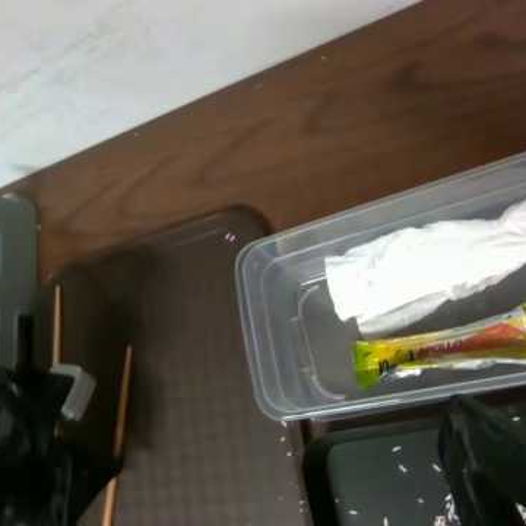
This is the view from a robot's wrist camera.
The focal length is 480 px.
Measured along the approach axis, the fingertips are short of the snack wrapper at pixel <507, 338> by 21.2 cm.
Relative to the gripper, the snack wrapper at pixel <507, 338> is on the right.
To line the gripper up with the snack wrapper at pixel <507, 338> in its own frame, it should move 21.7 cm to the right and 11.8 cm down.
